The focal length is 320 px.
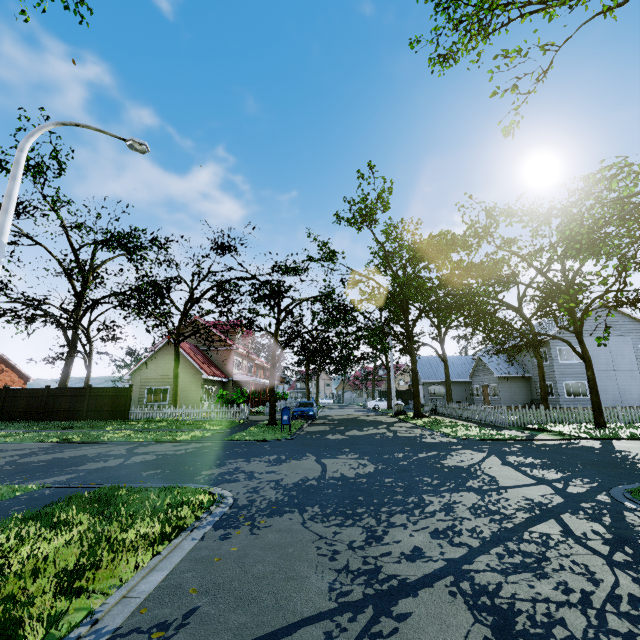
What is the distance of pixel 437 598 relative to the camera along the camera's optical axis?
9.60 ft

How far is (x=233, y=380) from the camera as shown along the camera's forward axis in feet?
103

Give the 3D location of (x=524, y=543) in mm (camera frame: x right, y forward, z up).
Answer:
(2549, 3988, -2786)

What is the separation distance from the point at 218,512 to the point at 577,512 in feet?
18.6

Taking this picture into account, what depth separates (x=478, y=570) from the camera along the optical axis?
338 centimetres

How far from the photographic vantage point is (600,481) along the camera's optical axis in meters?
6.74

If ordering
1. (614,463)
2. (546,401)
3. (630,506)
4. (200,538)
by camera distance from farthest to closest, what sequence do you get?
(546,401)
(614,463)
(630,506)
(200,538)

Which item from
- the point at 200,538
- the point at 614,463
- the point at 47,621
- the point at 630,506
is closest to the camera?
the point at 47,621

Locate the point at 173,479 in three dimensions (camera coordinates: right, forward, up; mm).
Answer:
(-3339, 7293, -3635)

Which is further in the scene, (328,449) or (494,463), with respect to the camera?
(328,449)

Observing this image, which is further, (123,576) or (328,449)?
(328,449)

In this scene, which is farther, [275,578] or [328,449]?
[328,449]

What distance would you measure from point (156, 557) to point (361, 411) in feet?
117

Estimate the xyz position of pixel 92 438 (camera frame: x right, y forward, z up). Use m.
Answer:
(-10.13, 14.25, -5.28)

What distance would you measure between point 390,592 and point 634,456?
10.7 m

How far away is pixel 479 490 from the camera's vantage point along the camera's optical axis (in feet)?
20.3

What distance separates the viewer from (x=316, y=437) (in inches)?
567

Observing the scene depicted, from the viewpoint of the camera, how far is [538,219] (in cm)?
1493

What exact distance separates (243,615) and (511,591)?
248cm

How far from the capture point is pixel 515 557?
12.0 ft

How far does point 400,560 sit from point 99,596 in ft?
10.0

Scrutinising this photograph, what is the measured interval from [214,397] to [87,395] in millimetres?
9455

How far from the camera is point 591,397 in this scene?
15359mm
